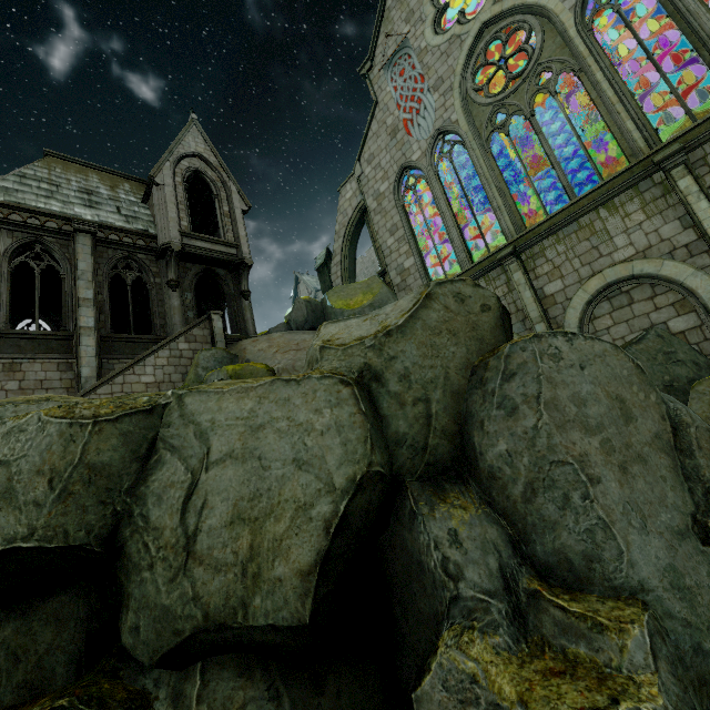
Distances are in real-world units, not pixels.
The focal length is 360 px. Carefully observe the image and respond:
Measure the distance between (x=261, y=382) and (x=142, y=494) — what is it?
1.24 meters

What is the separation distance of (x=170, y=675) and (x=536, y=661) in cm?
263

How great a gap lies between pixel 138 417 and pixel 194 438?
1.55 feet

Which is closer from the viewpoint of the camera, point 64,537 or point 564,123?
point 64,537

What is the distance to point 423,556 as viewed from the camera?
8.79 ft

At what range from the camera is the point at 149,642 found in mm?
2543

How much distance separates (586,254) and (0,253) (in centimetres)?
2148

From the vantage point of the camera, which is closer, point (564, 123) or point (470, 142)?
point (470, 142)

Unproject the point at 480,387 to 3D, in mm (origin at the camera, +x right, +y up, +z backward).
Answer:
(1123, -292, -3166)

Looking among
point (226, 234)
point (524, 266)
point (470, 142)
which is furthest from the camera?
point (226, 234)

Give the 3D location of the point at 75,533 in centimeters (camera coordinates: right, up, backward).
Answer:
(-199, -127, -254)

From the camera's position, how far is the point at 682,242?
395 inches

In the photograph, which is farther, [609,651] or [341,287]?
[341,287]

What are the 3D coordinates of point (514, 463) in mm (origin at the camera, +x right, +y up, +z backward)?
(1237, -840, -2758)

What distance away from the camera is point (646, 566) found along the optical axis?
229 centimetres

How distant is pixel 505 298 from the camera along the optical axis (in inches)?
541

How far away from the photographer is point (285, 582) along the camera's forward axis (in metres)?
2.55

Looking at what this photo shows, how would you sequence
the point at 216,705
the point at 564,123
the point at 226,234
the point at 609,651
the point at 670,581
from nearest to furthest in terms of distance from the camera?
1. the point at 609,651
2. the point at 670,581
3. the point at 216,705
4. the point at 226,234
5. the point at 564,123

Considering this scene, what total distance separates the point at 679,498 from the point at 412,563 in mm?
2032

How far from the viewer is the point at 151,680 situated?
2744 mm

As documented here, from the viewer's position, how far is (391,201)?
18453mm

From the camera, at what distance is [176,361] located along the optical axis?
1389 cm

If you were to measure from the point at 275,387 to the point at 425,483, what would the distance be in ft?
5.07
